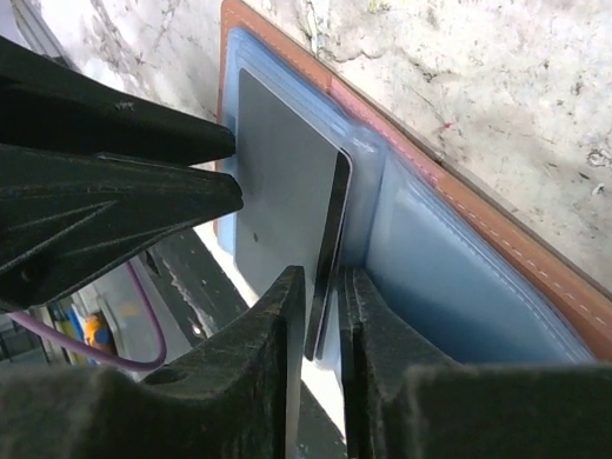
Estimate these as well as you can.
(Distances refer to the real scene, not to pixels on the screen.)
The direct distance between the point at <514, 348> and the point at <223, 154> works out to 11 centimetres.
The point at <97, 227> is at a depth of 16 centimetres.
The vector from the point at <205, 231> to the point at <347, 159> has a length of 16 centimetres.
The point at <347, 159> is at a depth of 12 centimetres.
The point at <205, 231> sits deeper in the scene than the point at <514, 348>, by 17 centimetres.
